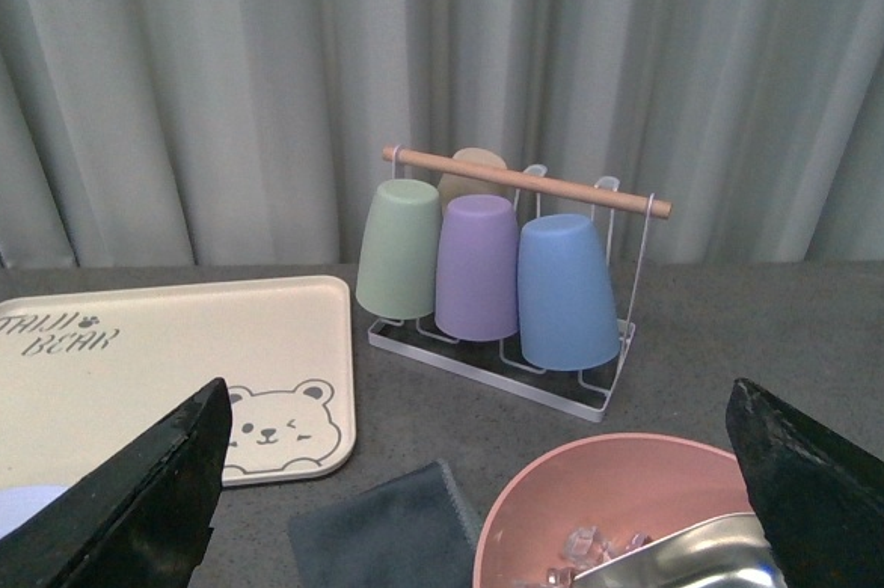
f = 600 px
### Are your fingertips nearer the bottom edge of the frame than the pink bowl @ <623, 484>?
no

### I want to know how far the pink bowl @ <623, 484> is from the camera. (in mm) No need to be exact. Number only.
353

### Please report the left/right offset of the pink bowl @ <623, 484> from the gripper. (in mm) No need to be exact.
113 to the right

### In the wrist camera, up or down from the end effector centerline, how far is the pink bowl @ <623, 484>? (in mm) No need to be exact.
223 down

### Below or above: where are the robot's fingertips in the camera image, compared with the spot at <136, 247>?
below

